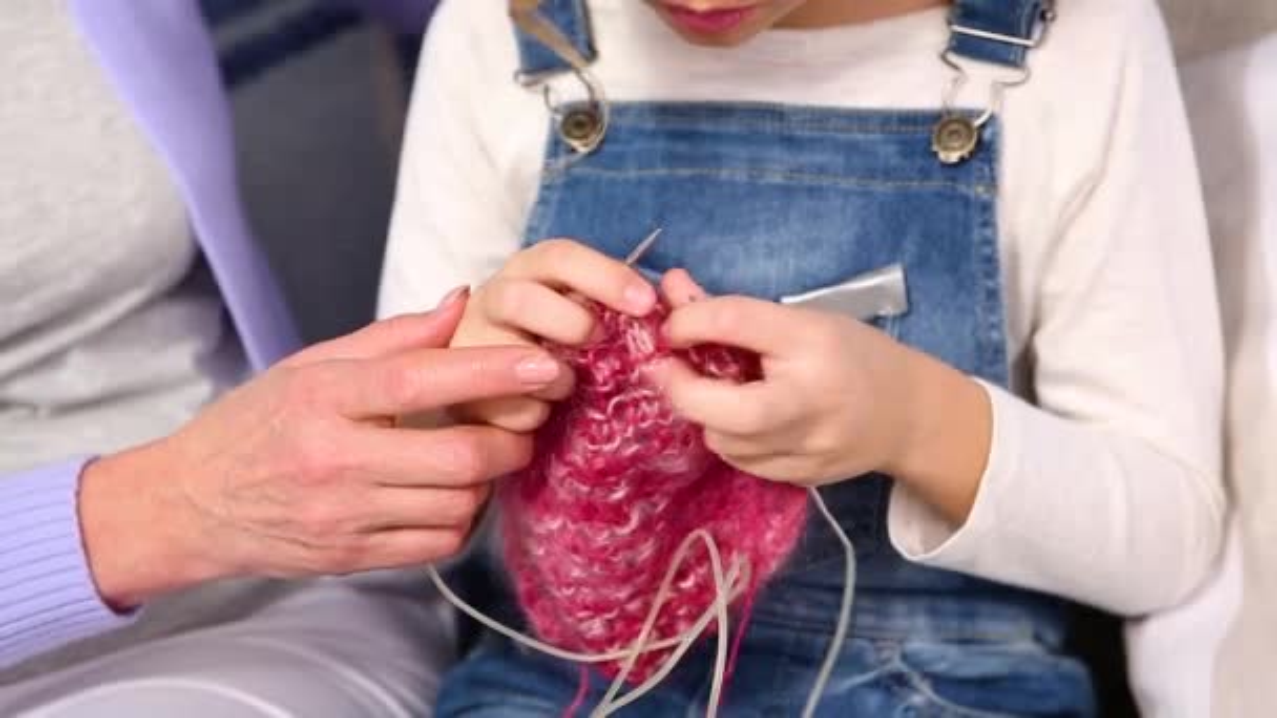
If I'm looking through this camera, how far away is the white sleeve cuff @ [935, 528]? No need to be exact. around 86 centimetres
